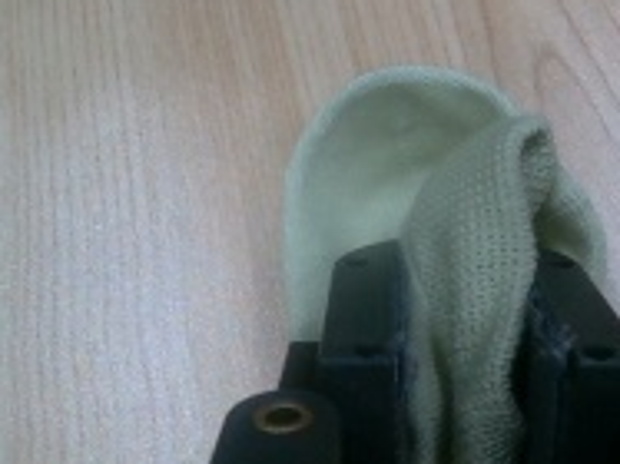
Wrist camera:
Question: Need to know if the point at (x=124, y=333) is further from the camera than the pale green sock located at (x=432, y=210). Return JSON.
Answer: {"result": true}

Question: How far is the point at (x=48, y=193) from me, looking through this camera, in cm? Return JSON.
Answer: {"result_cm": 13.1}

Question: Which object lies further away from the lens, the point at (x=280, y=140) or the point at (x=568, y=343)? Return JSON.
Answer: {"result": "point at (x=280, y=140)"}

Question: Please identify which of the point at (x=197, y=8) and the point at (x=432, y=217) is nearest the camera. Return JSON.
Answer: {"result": "point at (x=432, y=217)"}

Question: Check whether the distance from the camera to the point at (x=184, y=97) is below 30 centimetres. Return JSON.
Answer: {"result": true}

